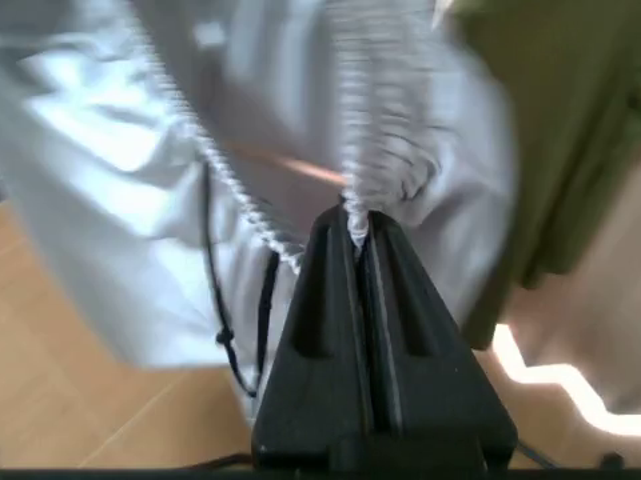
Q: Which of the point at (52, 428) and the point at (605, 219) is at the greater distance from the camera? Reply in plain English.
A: The point at (52, 428), by depth.
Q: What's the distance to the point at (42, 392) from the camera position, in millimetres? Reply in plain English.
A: It's 1094 millimeters away.
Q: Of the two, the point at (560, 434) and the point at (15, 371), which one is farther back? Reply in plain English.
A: My answer is the point at (15, 371).
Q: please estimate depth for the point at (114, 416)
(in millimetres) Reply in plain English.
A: I'd say 1046 millimeters.
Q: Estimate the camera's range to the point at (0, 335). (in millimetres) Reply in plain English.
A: The point at (0, 335) sits about 1199 millimeters away.
